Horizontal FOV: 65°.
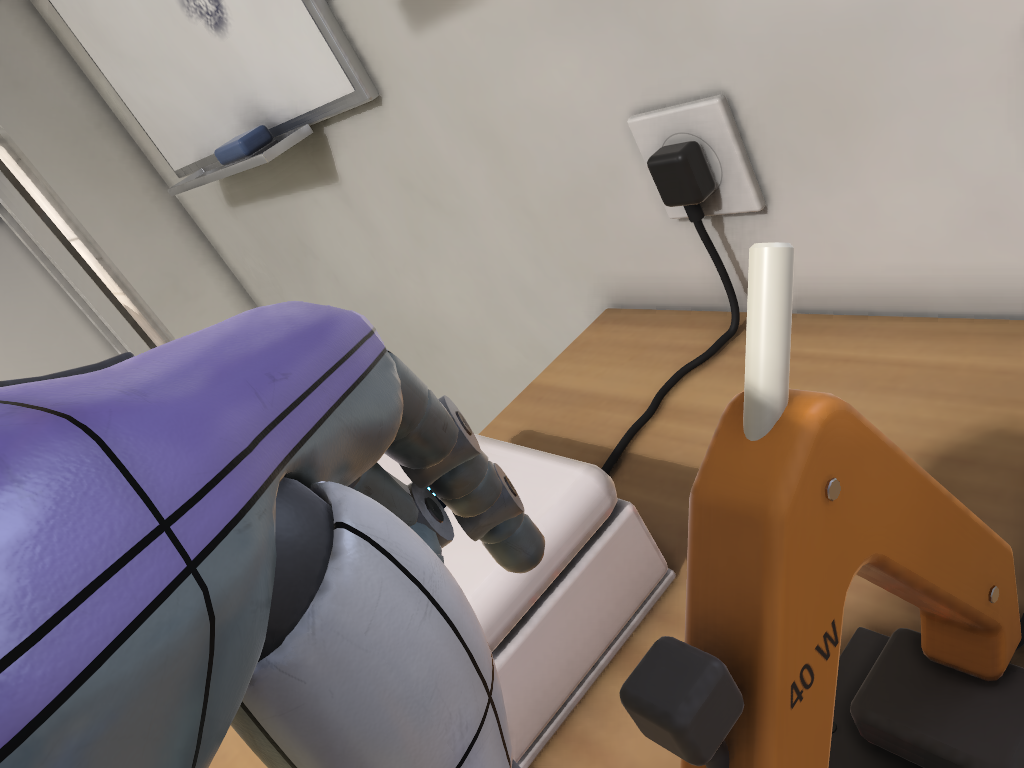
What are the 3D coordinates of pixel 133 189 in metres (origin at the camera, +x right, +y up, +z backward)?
(-0.667, 0.343, -1.413)

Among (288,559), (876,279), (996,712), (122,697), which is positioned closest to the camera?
(122,697)

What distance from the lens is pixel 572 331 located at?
2.731 ft

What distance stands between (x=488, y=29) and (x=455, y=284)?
0.358 metres

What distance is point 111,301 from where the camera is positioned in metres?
1.560

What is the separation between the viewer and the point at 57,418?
0.069 m

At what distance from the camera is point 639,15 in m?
0.520

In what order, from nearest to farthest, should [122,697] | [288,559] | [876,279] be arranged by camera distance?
[122,697]
[288,559]
[876,279]

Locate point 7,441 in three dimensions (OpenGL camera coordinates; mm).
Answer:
(-40, -5, -64)

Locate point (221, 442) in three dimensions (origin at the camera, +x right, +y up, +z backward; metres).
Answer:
(-0.029, -0.006, -0.080)

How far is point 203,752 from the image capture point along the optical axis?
0.071 m

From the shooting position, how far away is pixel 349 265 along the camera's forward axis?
1.120m

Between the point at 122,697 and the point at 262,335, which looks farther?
the point at 262,335

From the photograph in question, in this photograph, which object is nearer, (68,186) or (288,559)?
(288,559)

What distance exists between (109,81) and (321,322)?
1.353 m

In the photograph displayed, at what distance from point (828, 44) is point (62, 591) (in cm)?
48.7

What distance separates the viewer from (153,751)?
0.063 m

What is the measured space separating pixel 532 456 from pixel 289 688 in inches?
14.05

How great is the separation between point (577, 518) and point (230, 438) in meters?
0.323

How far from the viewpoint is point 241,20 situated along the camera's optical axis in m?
0.842

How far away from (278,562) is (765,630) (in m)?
0.150

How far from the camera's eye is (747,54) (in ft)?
1.593

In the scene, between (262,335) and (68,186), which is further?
(68,186)
